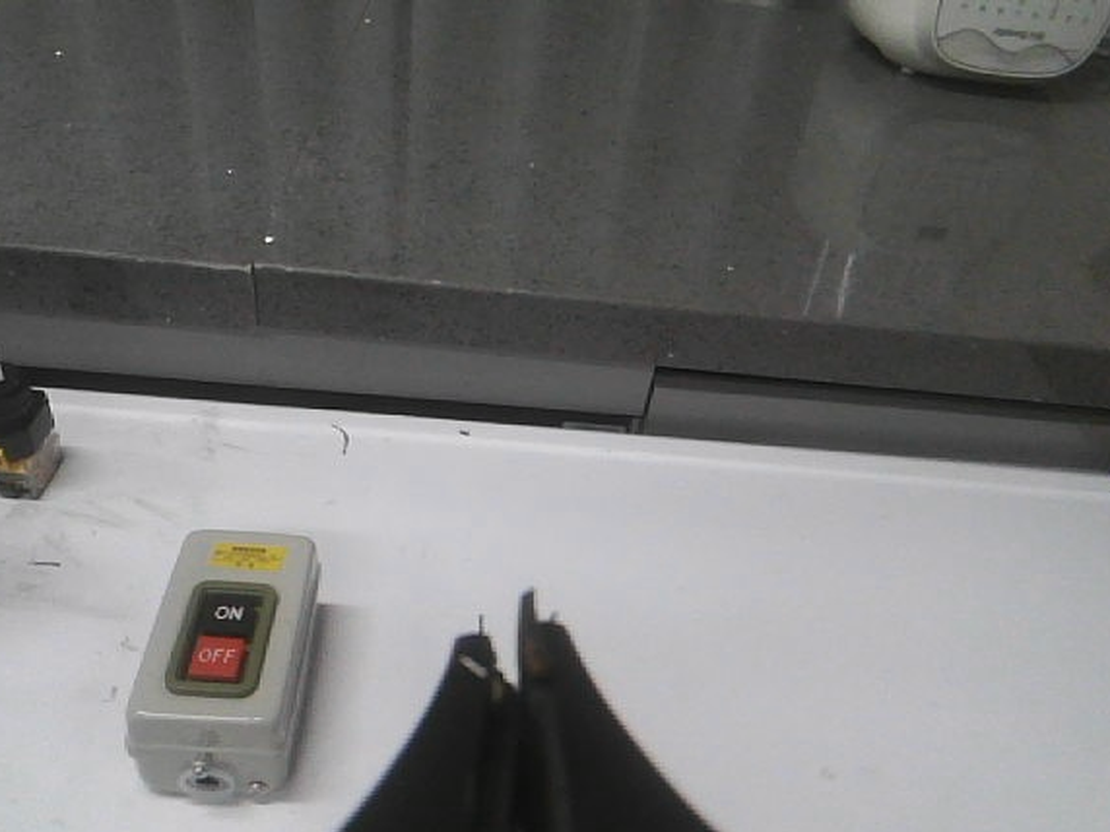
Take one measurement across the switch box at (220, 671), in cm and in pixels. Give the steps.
True size ≈ 10.6 cm
Opposite edges: (199, 800), (243, 532)
Apparent size = √((243 - 199)² + (800 - 532)²) = 272 px
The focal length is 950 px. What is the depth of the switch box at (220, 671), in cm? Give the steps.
Distance = focal length × true size / apparent size = 950 × 10.6 / 272 = 37.0 cm
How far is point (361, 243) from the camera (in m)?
0.525
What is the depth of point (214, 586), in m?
0.381
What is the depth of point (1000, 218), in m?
0.640
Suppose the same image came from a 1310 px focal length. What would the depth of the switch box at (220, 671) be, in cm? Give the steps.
Distance = focal length × true size / apparent size = 1310 × 10.6 / 272 = 51.1 cm
